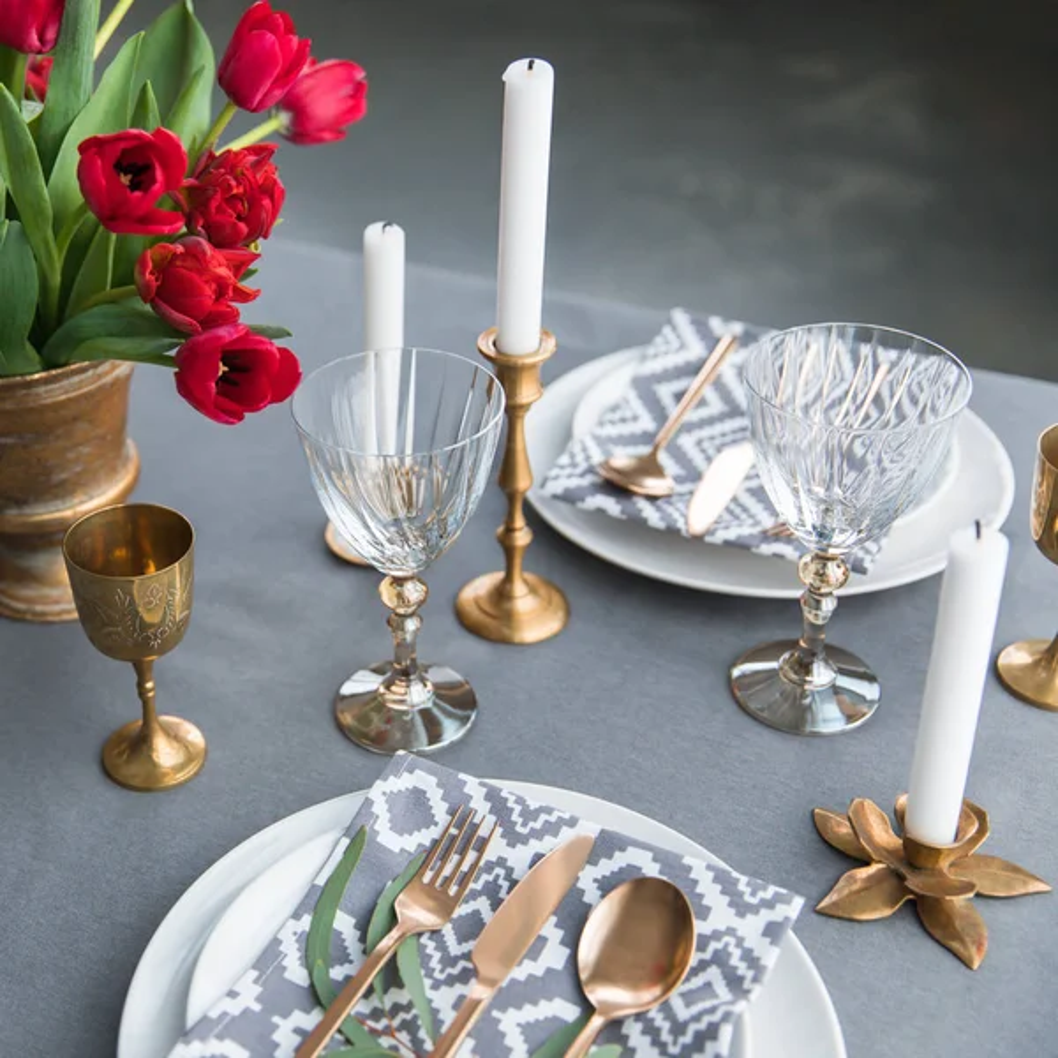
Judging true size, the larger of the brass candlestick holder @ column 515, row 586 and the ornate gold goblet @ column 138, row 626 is the brass candlestick holder.
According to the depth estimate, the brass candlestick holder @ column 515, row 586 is 1.034 m from the camera.
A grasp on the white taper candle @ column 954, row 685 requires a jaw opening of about 0.021 m.
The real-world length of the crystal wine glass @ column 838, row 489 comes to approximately 0.179 m.
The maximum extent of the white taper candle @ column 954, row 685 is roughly 0.119 m.
